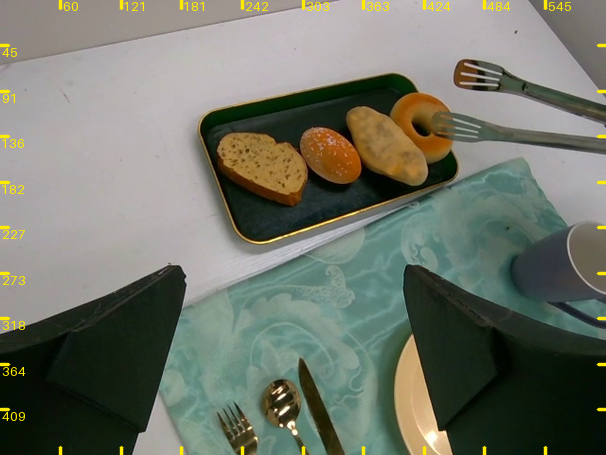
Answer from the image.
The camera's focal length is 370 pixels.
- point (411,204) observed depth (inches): 18.5
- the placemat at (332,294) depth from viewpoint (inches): 16.4
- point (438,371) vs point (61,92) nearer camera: point (438,371)
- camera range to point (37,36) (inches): 16.8
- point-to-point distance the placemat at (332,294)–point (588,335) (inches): 13.4
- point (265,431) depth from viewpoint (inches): 14.2
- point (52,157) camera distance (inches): 16.2
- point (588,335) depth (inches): 18.4
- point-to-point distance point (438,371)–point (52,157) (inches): 18.1
